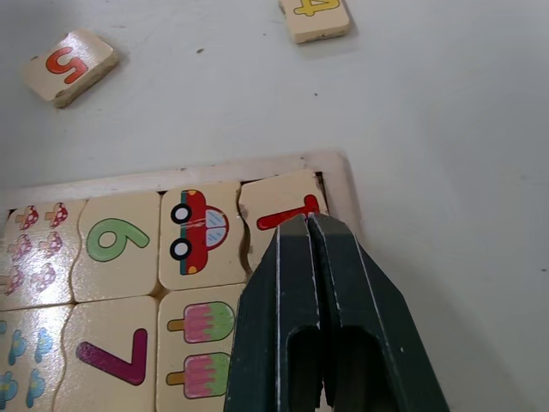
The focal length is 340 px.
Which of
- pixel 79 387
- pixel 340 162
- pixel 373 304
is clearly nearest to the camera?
pixel 373 304

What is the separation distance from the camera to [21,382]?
0.309 feet

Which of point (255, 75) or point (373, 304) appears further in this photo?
point (255, 75)

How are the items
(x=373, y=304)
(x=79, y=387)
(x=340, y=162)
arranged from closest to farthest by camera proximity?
(x=373, y=304)
(x=79, y=387)
(x=340, y=162)

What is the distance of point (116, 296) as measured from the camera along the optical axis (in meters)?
0.10

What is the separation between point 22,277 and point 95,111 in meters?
0.07

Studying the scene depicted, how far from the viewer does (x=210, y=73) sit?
139mm

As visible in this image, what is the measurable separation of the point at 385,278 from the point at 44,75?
0.499 feet

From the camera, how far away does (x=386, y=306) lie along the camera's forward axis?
0.06 metres

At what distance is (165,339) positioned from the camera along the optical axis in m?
0.10

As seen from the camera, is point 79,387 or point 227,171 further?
point 227,171

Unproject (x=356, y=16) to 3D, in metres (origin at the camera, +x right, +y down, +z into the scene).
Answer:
(0.036, -0.082, 0.146)

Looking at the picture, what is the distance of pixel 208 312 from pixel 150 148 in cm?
6.5

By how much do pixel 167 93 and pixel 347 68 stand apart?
74mm

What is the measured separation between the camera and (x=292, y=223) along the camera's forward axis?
94mm

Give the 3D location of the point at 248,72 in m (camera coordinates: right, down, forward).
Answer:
(-0.010, -0.054, 0.138)

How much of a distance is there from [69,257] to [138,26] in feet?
0.36

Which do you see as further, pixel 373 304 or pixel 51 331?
pixel 51 331

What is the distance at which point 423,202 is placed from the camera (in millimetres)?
112

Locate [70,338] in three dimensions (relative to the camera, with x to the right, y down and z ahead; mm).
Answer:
(-60, 39, 98)

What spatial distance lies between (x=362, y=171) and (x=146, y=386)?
3.68 inches

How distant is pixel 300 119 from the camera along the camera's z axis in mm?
127

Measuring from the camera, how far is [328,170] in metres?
0.12
